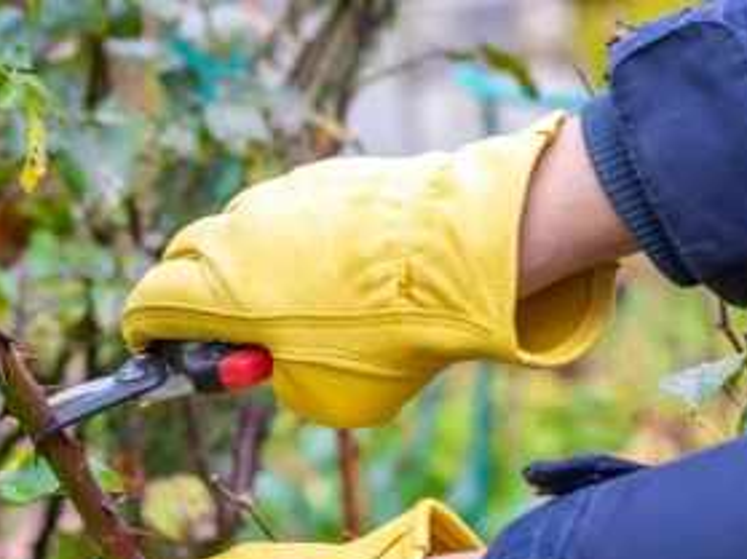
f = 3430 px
1. Could you estimate how far the yellow gardening glove @ (370, 276) is from the camera? In cm, please. Just the number.
133
2. What's the range from the camera to the pruning shears? In cm, please. Just the number.
138
3. Distance, the yellow gardening glove @ (370, 276) to the pruning shears @ (161, 378)? In cm, please. Just the number.
10
4. Under 300 centimetres from the camera, the spot at (336, 276)?
yes
5. Find the depth of the spot at (697, 250). In cm, please. Just the number.
128
6. Please compute the straight-line distance between the spot at (365, 193) and the spot at (697, 250). In cm, please. Just the number.
14
